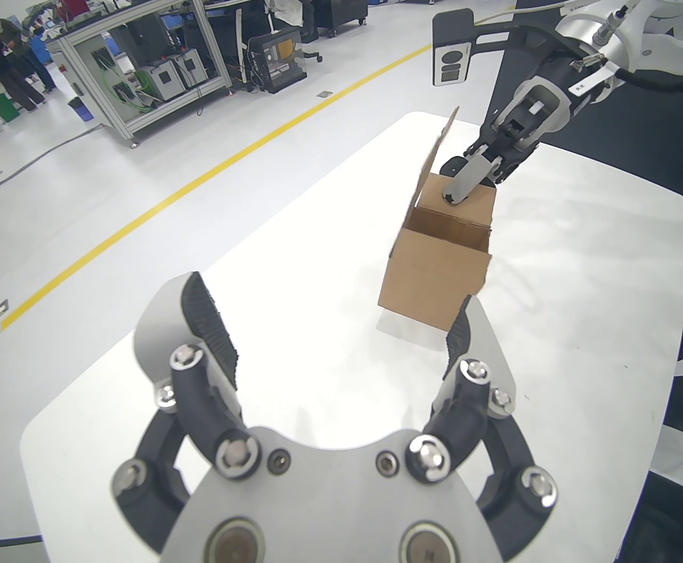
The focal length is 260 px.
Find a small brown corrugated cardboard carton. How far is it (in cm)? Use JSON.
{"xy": [439, 257], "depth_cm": 21.9}
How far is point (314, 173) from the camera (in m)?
1.68
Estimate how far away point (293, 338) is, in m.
0.34
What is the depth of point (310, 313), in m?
0.36
